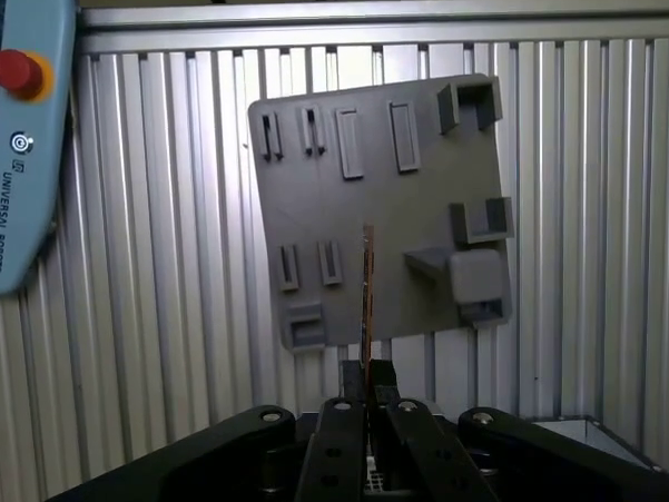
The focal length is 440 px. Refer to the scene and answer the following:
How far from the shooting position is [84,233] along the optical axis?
376 mm

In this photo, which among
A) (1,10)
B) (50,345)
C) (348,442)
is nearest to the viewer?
(348,442)

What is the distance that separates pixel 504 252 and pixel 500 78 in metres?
0.150

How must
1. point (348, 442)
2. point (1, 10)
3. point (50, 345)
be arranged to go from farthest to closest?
1. point (50, 345)
2. point (1, 10)
3. point (348, 442)

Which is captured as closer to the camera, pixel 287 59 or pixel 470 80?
pixel 470 80

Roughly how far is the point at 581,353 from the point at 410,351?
0.519 ft

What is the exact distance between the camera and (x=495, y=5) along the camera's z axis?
0.375 metres

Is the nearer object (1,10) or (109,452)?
(1,10)

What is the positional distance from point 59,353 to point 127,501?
36.9 centimetres

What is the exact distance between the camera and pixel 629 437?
15.98 inches

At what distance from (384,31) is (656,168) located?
26.8 cm

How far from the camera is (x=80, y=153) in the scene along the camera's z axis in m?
0.371

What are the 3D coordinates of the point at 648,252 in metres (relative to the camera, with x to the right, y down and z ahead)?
(0.282, 0.001, 0.395)

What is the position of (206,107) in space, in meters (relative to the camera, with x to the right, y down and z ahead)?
(-0.109, -0.122, 0.372)

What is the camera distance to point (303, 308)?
1.219ft

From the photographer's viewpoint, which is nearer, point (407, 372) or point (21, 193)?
point (21, 193)

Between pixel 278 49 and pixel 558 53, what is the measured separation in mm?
244

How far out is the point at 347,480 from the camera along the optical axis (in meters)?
0.082

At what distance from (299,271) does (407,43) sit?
0.705ft

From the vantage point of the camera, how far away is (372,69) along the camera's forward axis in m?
0.376

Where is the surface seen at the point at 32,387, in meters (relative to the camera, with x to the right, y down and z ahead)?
(-0.273, 0.124, 0.390)

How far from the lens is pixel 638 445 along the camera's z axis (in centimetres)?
40.7

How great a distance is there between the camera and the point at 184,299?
38.4 cm
